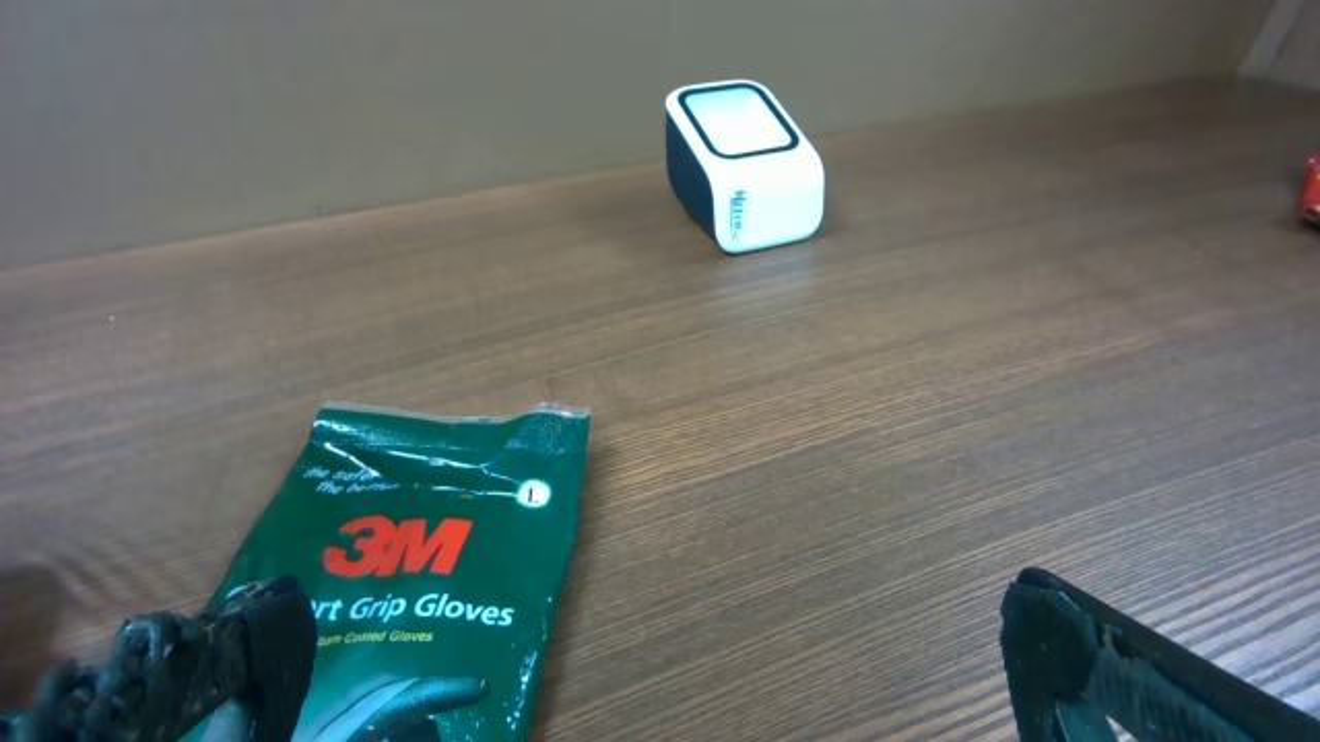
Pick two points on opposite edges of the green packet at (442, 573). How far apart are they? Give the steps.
Physical size ≈ 13.4 cm
Opposite edges: (230, 572), (564, 575)
Size in the image = √((564 − 230)² + (575 − 572)²) = 334 px
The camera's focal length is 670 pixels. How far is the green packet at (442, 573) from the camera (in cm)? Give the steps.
Depth = focal length × physical size / size in the image = 670 × 13.4 / 334 = 26.9 cm
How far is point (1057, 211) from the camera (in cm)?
53.6
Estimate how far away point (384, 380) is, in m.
0.38
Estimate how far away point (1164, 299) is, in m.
0.43
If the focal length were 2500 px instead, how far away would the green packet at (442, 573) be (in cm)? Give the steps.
Depth = focal length × physical size / size in the image = 2500 × 13.4 / 334 = 100.3 cm
